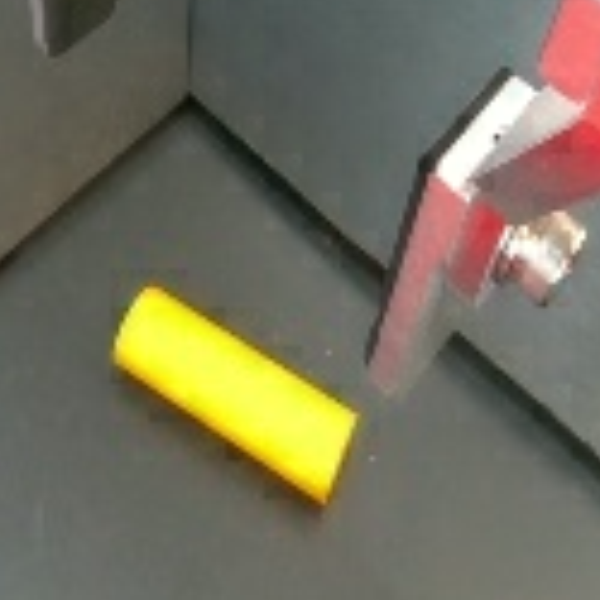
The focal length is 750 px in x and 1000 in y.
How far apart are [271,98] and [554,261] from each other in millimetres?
282

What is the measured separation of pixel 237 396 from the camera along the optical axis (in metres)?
0.305

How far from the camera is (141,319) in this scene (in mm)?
314

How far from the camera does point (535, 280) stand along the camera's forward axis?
0.122 m

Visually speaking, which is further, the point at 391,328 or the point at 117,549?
the point at 117,549

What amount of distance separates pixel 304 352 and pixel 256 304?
0.096 ft

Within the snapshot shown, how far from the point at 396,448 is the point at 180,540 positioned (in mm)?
98

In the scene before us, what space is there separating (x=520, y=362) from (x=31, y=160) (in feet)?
0.765

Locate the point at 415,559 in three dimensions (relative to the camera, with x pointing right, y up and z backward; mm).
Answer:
(45, -77, -309)

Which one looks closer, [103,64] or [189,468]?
[189,468]

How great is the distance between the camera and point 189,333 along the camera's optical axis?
314 millimetres

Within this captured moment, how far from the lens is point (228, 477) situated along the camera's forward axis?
1.026 ft

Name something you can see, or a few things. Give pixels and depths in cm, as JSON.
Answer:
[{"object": "peg", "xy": [228, 400], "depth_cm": 30.4}]

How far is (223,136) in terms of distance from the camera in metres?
0.407

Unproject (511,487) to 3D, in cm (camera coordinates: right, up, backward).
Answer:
(8.7, -5.9, -33.2)

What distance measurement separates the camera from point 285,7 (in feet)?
1.271

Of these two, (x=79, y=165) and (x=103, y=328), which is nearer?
(x=103, y=328)

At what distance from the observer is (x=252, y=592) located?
0.291 m
